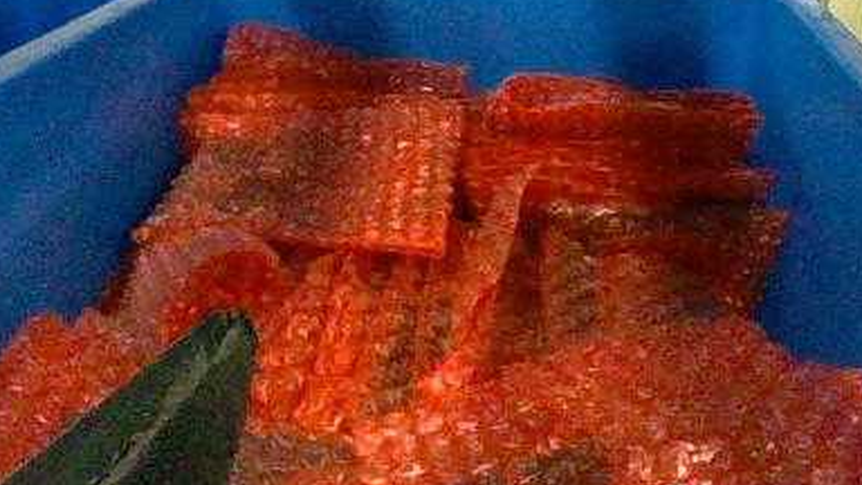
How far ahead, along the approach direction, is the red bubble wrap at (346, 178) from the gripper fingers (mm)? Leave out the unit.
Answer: 267
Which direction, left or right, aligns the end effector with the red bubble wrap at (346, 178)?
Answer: left
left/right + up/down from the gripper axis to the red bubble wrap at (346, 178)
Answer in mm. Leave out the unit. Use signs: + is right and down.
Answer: [-96, 155]
